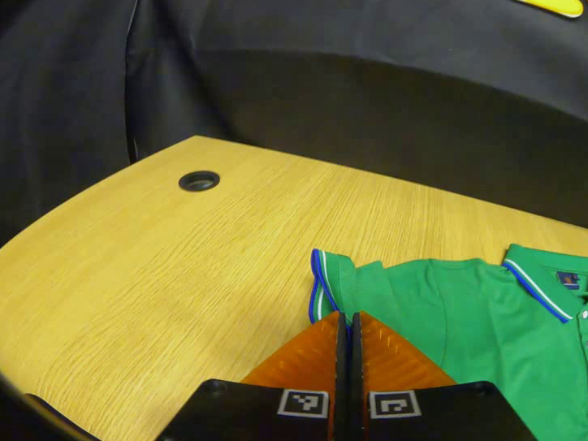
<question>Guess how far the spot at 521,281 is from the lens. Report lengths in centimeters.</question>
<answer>About 16.3 centimeters</answer>
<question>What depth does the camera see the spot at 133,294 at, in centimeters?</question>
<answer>About 17.0 centimeters</answer>
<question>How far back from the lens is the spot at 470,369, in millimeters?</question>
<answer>About 115 millimeters</answer>
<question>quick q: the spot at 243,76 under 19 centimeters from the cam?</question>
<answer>No</answer>
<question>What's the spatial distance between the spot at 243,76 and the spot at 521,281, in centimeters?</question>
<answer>About 45.2 centimeters</answer>
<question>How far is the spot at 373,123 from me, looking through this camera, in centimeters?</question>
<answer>About 29.9 centimeters</answer>
